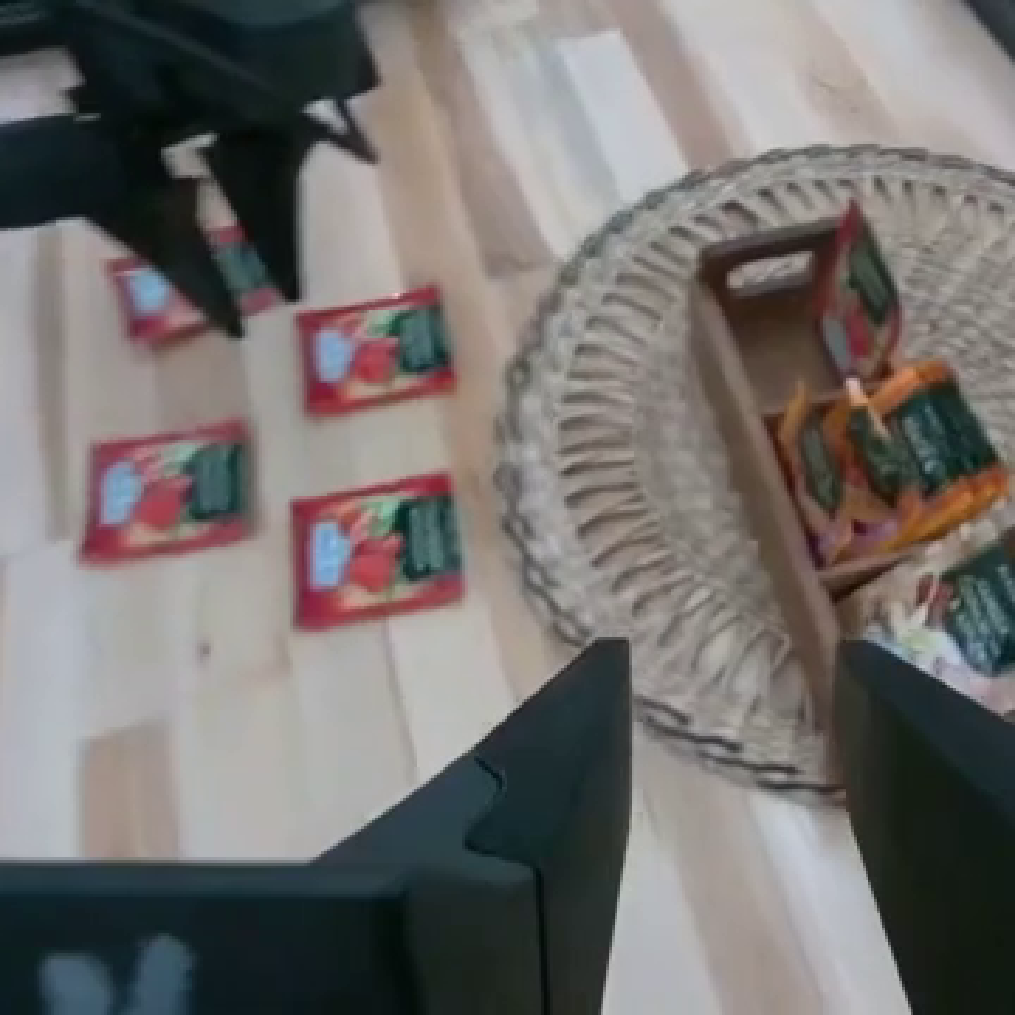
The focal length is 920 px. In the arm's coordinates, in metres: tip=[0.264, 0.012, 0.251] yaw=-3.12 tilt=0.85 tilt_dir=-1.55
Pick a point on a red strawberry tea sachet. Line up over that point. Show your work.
Red strawberry tea sachet: pixel (376, 537)
Where the gripper would land: (673, 897)
Offset right in the image: about -0.133 m
Offset up in the image: about 0.151 m
Image right, in the arm's axes = (cos(yaw), sin(yaw)) = (cos(-3.12), sin(-3.12)) = (-1.000, -0.022)
Image up, in the arm's axes = (-sin(yaw), cos(yaw)) = (0.022, -1.000)
Move = offset right * image right + offset up * image up = -0.133 * (-1.000, -0.022) + 0.151 * (0.022, -1.000) = (0.136, -0.148) m
Goal = tip + move = (0.264, 0.012) + (0.136, -0.148) = (0.400, -0.136) m
Length of the move = sqrt(0.136^2 + (-0.148)^2) = 0.201 m
Lined up before moving (within 0.02 m)? 0.201 >= 0.02, so no
